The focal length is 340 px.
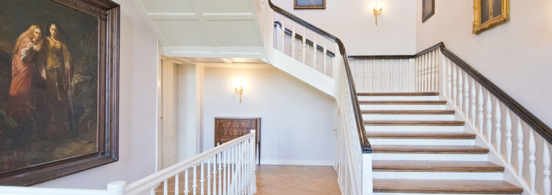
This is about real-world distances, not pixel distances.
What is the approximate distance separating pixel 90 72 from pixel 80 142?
0.59 m

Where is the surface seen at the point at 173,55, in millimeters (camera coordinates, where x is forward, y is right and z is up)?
(4379, -1316, 543)

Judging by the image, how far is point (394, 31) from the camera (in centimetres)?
631

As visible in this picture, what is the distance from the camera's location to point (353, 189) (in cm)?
314

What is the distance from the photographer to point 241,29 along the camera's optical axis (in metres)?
3.99

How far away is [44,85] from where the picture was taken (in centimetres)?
247

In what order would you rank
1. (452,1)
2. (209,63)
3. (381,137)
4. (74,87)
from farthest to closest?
1. (209,63)
2. (452,1)
3. (381,137)
4. (74,87)

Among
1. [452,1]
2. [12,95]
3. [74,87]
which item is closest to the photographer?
[12,95]

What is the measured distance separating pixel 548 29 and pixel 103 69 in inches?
150

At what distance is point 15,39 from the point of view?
2.21 metres

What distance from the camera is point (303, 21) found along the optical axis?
479cm

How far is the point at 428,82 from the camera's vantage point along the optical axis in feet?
17.1

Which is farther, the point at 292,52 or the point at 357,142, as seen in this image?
the point at 292,52

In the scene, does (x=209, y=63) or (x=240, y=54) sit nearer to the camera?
(x=240, y=54)

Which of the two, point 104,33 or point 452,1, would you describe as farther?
point 452,1

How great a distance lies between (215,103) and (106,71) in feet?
11.3

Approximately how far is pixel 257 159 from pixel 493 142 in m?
3.94

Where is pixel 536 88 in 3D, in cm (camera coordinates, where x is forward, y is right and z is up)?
(289, 227, 7)

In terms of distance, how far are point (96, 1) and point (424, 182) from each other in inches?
134

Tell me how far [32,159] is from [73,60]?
2.63 ft

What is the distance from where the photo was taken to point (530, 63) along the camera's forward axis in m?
2.97

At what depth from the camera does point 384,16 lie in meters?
6.34

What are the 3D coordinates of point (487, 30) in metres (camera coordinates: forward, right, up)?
(3.70, 2.35, 0.75)
